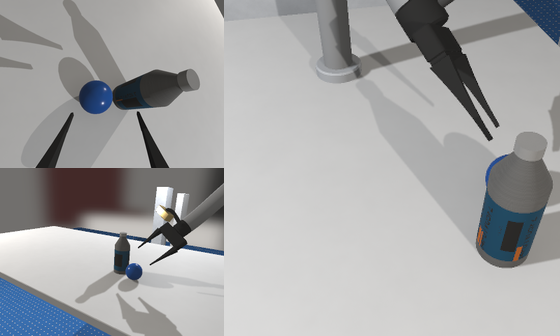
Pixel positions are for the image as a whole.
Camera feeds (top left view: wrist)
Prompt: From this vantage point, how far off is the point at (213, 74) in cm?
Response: 59 cm.

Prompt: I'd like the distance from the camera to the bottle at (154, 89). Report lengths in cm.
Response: 18 cm.

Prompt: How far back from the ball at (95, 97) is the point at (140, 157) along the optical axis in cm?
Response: 8 cm.

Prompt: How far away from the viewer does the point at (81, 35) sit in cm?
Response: 29 cm.

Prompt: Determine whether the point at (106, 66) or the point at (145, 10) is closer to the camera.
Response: The point at (106, 66).

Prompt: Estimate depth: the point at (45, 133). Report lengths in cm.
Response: 21 cm.

